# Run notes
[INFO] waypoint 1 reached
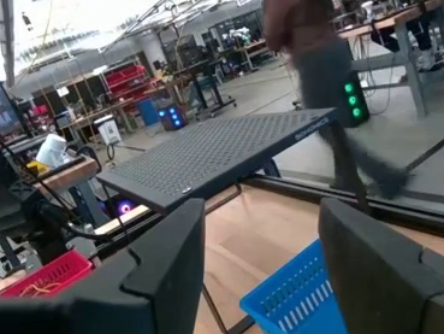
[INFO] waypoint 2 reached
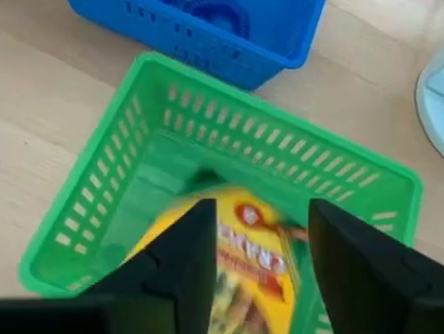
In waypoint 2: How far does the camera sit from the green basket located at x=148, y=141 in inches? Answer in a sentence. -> The distance from the camera to the green basket located at x=148, y=141 comes out to 8.9 inches.
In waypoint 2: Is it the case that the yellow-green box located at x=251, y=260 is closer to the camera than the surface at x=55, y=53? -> yes
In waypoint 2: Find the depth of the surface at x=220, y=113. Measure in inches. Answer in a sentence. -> Seen from the camera, the surface at x=220, y=113 lies at a depth of 7.9 inches.
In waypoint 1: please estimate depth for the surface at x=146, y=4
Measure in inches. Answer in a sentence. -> As far as I can tell, the surface at x=146, y=4 is 172.1 inches from the camera.
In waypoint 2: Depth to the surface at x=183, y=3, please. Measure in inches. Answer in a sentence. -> The range from the camera to the surface at x=183, y=3 is 10.3 inches.
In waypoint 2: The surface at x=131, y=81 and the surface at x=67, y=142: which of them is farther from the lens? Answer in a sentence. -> Between the surface at x=131, y=81 and the surface at x=67, y=142, the greater distance from the camera belongs to the surface at x=67, y=142.
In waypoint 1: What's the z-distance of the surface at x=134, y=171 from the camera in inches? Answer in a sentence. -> The range from the camera to the surface at x=134, y=171 is 20.9 inches.
